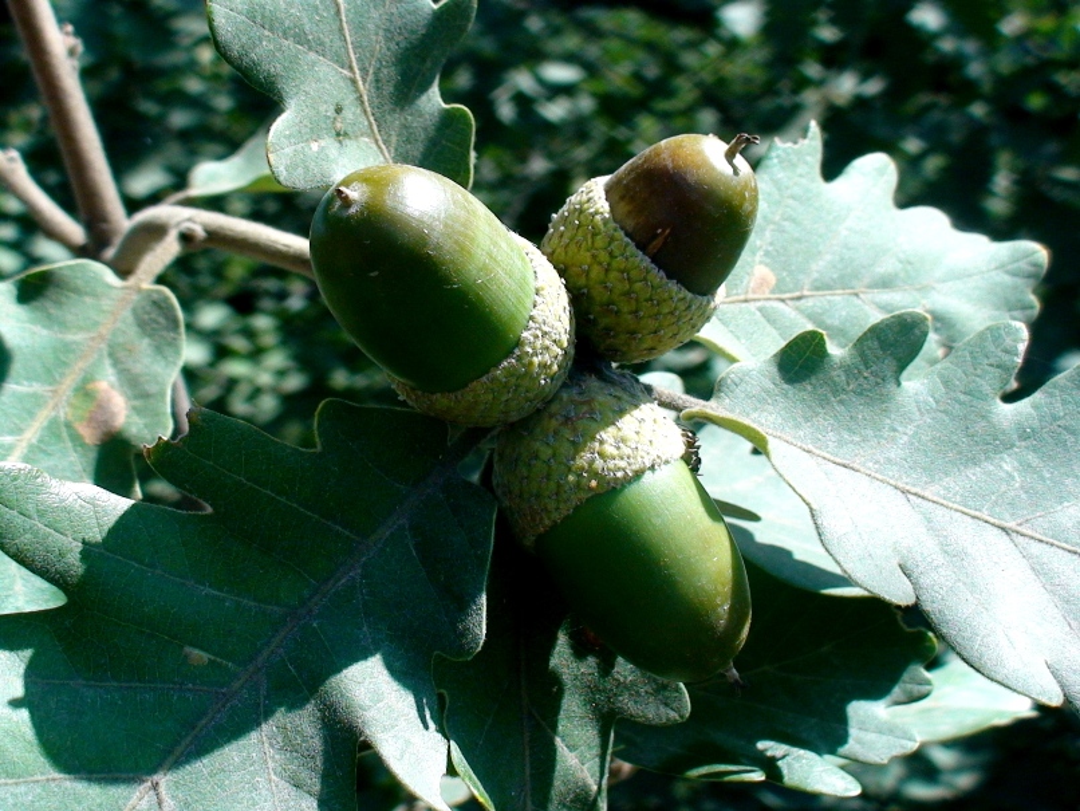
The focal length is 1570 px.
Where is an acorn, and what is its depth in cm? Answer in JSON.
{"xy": [626, 527], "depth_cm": 13.2}
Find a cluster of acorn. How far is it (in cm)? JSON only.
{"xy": [548, 405], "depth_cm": 14.0}
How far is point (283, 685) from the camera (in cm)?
12.8
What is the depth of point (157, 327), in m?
0.164
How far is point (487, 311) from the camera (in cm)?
13.0
